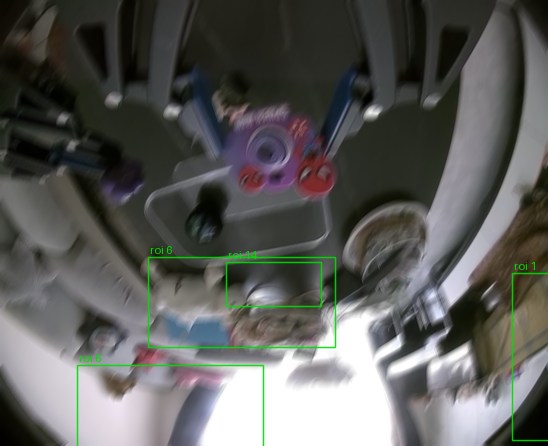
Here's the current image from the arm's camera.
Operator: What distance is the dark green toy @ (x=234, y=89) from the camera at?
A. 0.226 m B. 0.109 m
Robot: A. 0.226 m
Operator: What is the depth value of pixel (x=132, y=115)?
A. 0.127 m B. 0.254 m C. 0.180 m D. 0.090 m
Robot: B. 0.254 m
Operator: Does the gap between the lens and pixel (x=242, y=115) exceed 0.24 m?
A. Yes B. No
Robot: B. No
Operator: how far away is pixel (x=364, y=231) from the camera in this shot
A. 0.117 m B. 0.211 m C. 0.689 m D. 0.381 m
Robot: D. 0.381 m
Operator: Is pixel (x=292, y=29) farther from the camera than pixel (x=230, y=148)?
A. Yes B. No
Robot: A. Yes
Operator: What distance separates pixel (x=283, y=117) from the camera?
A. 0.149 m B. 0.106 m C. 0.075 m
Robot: B. 0.106 m
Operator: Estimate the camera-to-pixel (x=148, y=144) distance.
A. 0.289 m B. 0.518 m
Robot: A. 0.289 m
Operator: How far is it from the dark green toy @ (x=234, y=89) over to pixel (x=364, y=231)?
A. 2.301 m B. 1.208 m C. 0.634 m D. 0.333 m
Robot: D. 0.333 m
